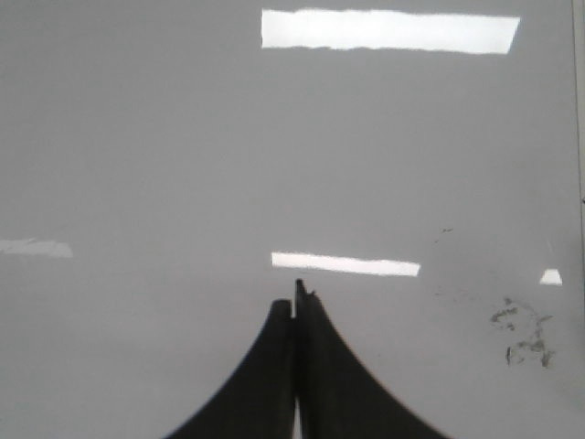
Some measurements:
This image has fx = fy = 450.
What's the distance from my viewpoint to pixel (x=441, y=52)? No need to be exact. Around 17 in.
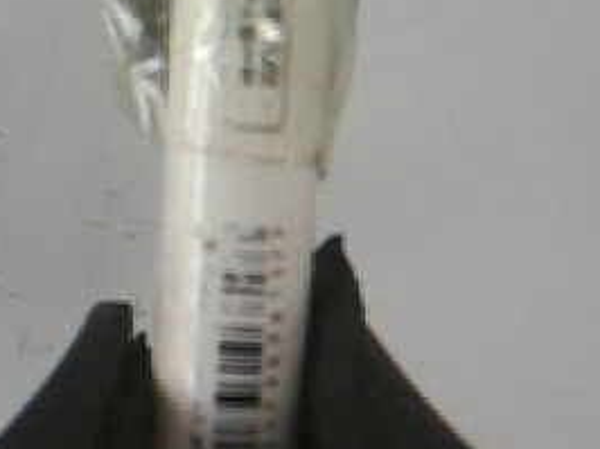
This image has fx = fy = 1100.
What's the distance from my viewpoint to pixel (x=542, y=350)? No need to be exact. Around 10 in.
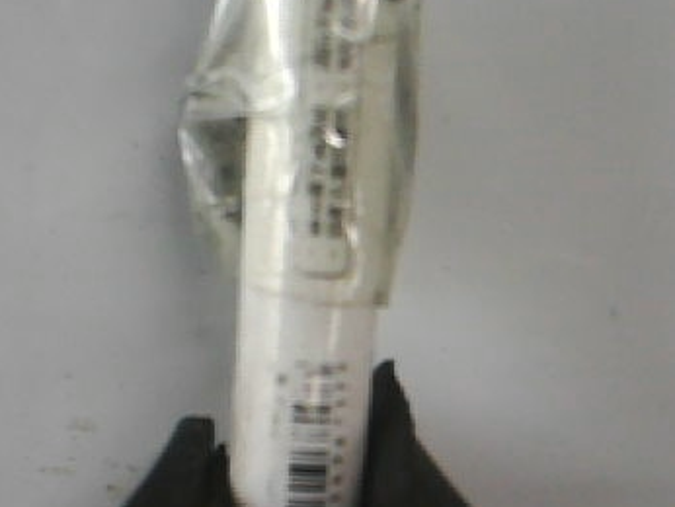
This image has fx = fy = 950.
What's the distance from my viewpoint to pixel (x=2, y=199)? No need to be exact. Around 5 in.
